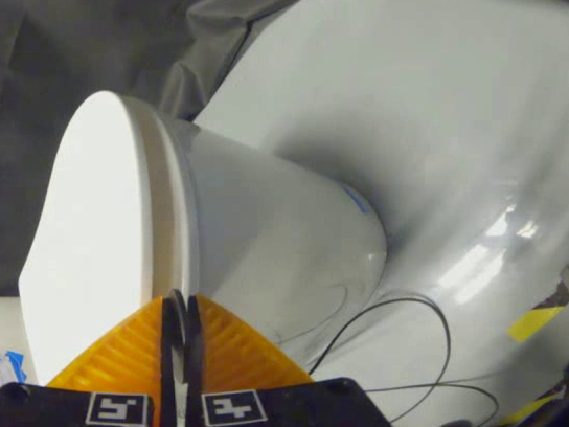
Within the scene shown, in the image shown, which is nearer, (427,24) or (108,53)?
(427,24)

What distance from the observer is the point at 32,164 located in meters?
0.78

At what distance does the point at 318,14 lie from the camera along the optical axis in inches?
27.13

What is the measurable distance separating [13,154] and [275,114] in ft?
2.45

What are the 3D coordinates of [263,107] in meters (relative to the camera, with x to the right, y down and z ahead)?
(-0.045, -0.302, 0.808)

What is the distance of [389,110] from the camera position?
56.8 cm

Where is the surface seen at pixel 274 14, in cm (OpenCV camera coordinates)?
(1.3, -63.4, 80.1)

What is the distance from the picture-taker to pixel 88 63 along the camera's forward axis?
71.2 cm

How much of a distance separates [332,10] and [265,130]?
1.252ft

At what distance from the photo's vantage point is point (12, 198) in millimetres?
782

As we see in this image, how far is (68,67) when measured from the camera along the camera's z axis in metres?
0.69

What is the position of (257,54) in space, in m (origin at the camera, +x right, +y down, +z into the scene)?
(-0.051, -0.499, 0.842)

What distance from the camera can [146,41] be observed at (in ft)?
2.50

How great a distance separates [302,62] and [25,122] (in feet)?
2.52

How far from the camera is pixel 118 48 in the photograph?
72.9 cm

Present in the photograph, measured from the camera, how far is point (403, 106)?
54.9cm

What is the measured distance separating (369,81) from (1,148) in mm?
954

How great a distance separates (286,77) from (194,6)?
0.35 meters

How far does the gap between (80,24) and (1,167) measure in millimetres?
530
